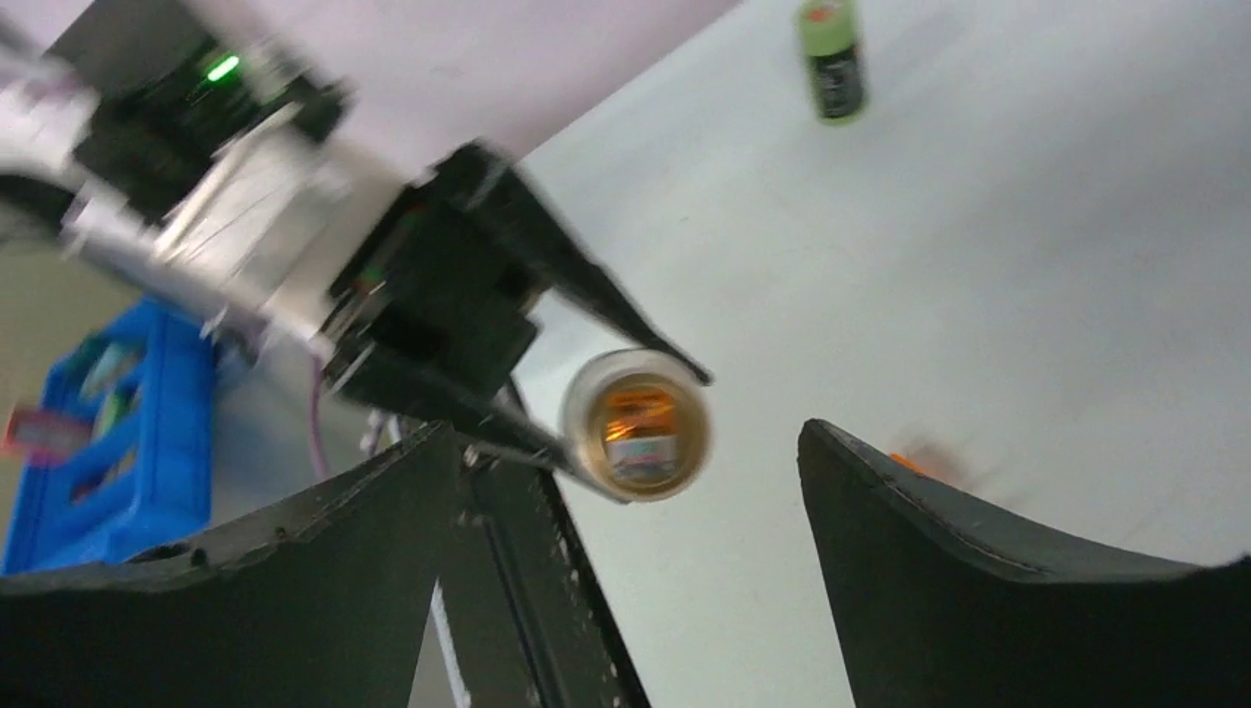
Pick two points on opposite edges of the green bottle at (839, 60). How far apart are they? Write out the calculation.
Actual span: about 4.2 cm
Edges: (807, 64), (857, 58)
Span in pixels = sqrt((857 - 807)^2 + (64 - 58)^2) = 50 px
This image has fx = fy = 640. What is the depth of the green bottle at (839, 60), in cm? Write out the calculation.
Distance from the camera = focal length * actual span / span in pixels = 640 * 4.2 / 50 = 53.8 cm
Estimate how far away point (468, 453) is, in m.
0.591
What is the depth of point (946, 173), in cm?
53.1
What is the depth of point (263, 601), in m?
0.068
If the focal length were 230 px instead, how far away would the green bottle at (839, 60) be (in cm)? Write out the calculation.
Distance from the camera = focal length * actual span / span in pixels = 230 * 4.2 / 50 = 19.3 cm
